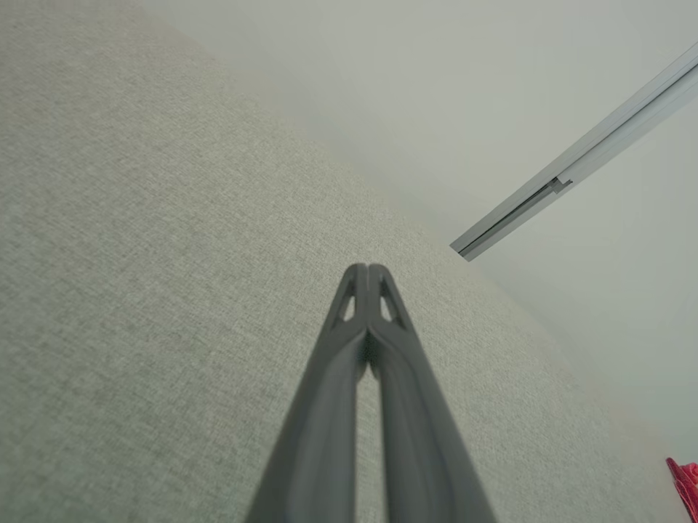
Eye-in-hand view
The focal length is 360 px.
nearer to lens (the point at <392, 252> / the point at <606, 232>):
the point at <392, 252>
nearer to lens (the point at <257, 435> / the point at <685, 258>):
the point at <257, 435>
nearer to lens (the point at <347, 253> / the point at <123, 468>):
the point at <123, 468>
the point at <114, 114> depth from viewpoint:
23.1 centimetres
the point at <392, 252> distance from the point at <685, 258>:
71.5 centimetres
